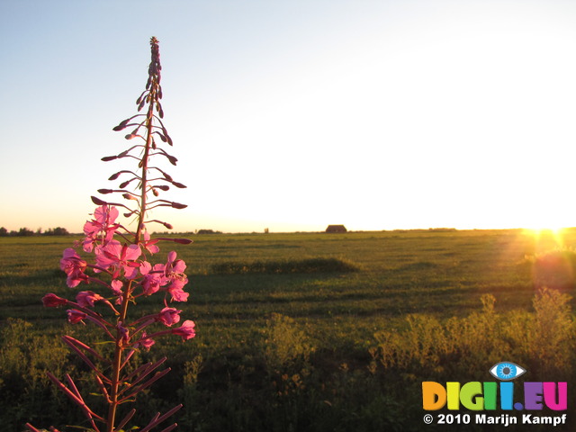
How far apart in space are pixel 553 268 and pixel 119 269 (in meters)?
21.2

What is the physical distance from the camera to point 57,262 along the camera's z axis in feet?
87.2

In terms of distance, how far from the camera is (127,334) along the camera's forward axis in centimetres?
177

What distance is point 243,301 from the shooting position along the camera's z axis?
47.7ft

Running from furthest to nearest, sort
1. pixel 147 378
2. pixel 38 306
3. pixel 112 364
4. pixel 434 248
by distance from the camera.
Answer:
pixel 434 248, pixel 38 306, pixel 147 378, pixel 112 364

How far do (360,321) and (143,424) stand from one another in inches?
256

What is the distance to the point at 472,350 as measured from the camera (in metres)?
7.22

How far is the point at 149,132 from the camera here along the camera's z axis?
2.10m

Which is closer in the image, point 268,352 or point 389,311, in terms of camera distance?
point 268,352

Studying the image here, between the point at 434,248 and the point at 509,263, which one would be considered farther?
the point at 434,248

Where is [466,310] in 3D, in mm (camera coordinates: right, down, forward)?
(5314, 2798, 12602)

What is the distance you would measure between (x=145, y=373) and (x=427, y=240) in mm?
49372

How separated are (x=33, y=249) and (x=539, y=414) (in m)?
45.8

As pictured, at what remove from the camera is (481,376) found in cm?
646

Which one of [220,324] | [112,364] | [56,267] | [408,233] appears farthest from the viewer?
[408,233]

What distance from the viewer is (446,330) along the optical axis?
880 centimetres

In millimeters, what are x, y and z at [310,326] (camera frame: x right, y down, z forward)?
(565, 2714, 10430)

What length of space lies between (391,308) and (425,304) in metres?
1.24

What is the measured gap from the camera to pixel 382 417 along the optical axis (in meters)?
5.60

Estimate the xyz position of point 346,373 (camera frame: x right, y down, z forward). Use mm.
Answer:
(986, 2625, 7082)

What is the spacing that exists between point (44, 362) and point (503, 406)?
6987 millimetres

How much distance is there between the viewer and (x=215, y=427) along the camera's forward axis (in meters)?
5.80

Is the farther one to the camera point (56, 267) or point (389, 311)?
point (56, 267)
